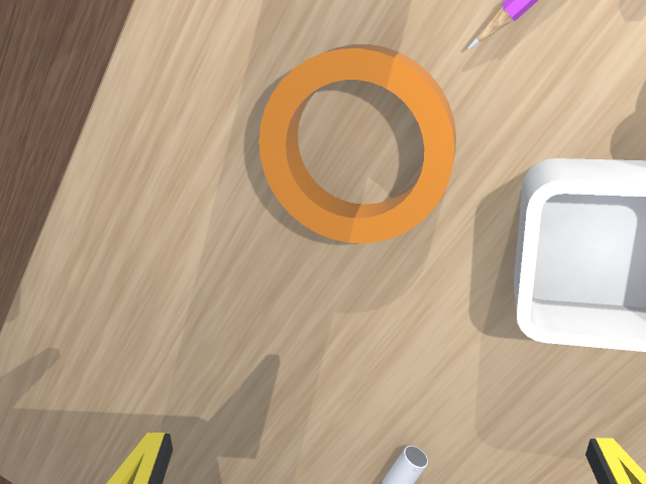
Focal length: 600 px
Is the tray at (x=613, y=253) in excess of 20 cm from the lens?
yes
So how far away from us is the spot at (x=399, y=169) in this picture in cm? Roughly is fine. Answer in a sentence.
Along the camera's viewing axis, the spot at (x=399, y=169) is 35 cm out.
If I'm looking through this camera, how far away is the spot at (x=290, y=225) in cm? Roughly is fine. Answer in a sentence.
The spot at (x=290, y=225) appears at a camera distance of 38 cm.
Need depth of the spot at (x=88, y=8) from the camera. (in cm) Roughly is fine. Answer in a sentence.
The picture puts the spot at (x=88, y=8) at a depth of 117 cm.
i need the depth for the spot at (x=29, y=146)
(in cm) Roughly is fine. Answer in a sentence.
Looking through the camera, the spot at (x=29, y=146) is about 133 cm away.
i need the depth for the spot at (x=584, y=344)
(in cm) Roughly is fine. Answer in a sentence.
The depth of the spot at (x=584, y=344) is 32 cm.
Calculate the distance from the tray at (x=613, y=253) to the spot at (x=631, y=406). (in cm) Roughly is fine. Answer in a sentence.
Between the tray at (x=613, y=253) and the spot at (x=631, y=406), the distance is 11 cm.
